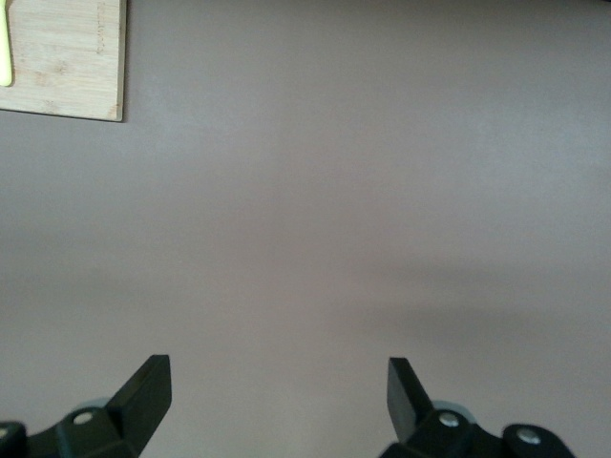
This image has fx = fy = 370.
Question: Along the viewing direction, how far away is the point at [567, 153] in m? Format: JSON
Answer: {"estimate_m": 0.540}

Question: I want to know how far the point at [502, 268] is from the camera. (in m) Format: JSON
Answer: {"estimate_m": 0.566}

Question: What's the length of the vector from the point at [567, 153] to the point at [190, 375] in m? Format: JSON
Answer: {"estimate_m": 0.676}

Question: what is distance of the point at [136, 232] to the camera
(in m) Format: JSON
Answer: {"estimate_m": 0.566}

Question: What is the depth value of the point at [514, 306] in m? Format: JSON
Answer: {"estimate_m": 0.574}

Question: How far does the camera sit from the point at [407, 86] in m? Format: JSON
Answer: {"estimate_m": 0.530}

